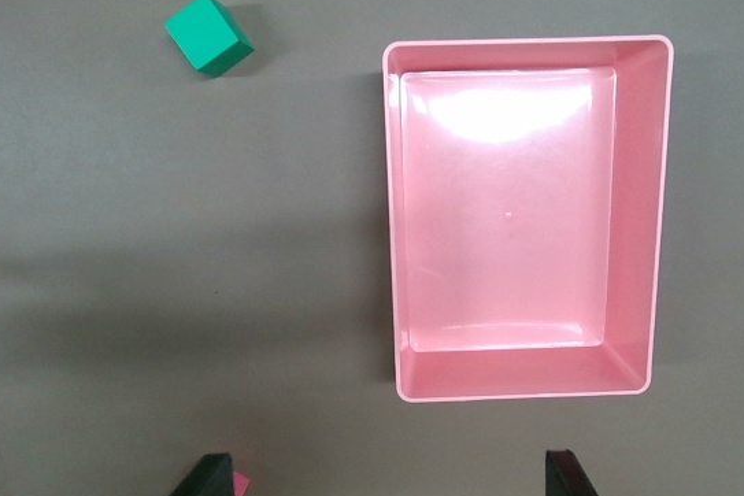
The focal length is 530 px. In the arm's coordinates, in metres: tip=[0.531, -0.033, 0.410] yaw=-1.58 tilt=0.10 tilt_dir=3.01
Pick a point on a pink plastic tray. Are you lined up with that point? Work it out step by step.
Pink plastic tray: pixel (526, 144)
Going straight down, the gripper lands at: (415, 240)
Gap right in the image ≈ 0.116 m
Gap up in the image ≈ 0.099 m
Image right, in the arm's axes = (cos(yaw), sin(yaw)) = (cos(-1.58), sin(-1.58)) = (-0.009, -1.000)
Image up, in the arm's axes = (-sin(yaw), cos(yaw)) = (1.000, -0.009)
Move = gap right · image right + gap up · image up = 0.116 · (-0.009, -1.000) + 0.099 · (1.000, -0.009) = (0.098, -0.117) m
Target = tip + move = (0.531, -0.033) + (0.098, -0.117) = (0.629, -0.150) m
Length of the move = √(0.098² + (-0.117)²) = 0.153 m
Lined up (within 0.02 m)? 0.153 ≥ 0.02, so no
